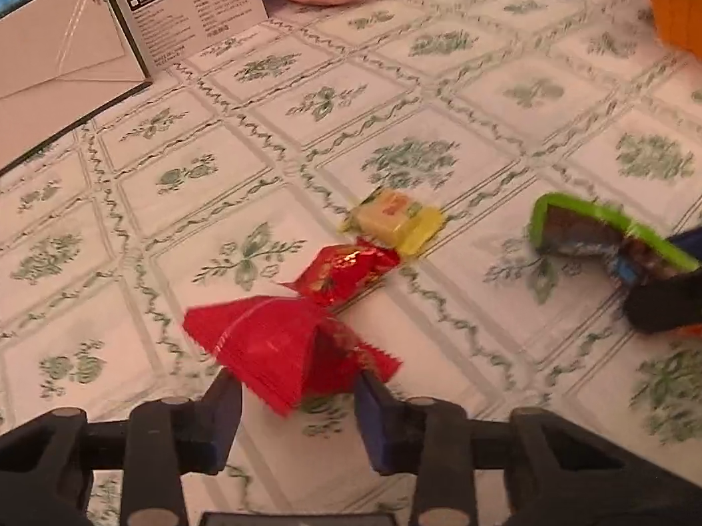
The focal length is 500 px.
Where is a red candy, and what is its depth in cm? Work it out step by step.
Location: (345, 271)
Edge pixels: (323, 247), (359, 295)
Apparent size = √((359 - 323)² + (295 - 247)²) = 60 px
Real size ≈ 2.6 cm
Depth = focal length · real size / apparent size = 500 · 2.6 / 60 = 21.7 cm
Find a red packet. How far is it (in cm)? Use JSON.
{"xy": [284, 349], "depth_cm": 14.3}
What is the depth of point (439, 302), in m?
0.195
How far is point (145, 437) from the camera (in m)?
0.083
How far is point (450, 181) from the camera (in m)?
0.239
